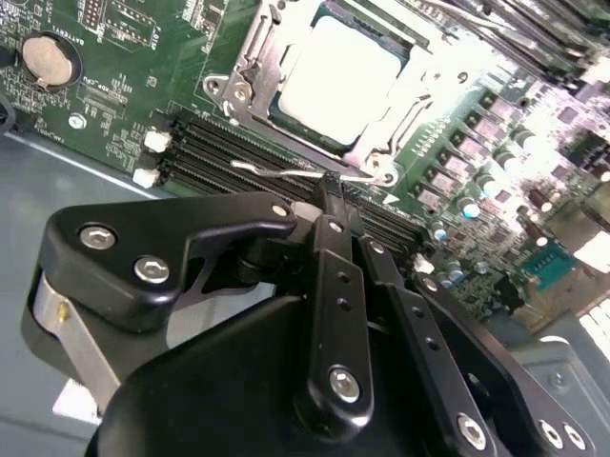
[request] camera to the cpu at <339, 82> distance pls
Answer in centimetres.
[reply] 15.8 cm
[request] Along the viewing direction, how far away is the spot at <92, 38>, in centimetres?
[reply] 15.9 cm
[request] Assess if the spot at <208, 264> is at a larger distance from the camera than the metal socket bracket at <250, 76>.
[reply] no
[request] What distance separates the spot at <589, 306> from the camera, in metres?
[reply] 0.189 m
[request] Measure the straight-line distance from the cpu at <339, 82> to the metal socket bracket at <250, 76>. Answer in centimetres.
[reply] 3.8 cm
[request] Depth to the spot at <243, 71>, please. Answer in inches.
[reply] 6.3 in
